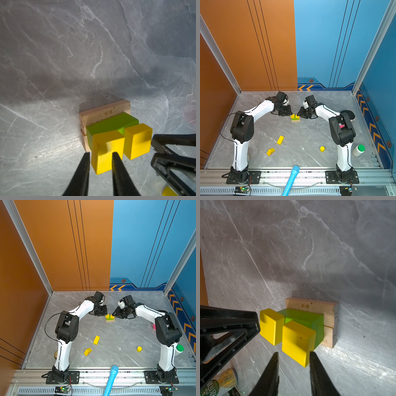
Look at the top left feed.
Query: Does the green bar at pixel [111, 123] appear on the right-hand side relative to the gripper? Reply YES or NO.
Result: YES
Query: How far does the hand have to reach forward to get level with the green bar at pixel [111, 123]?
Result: approx. 4.6 centimeters
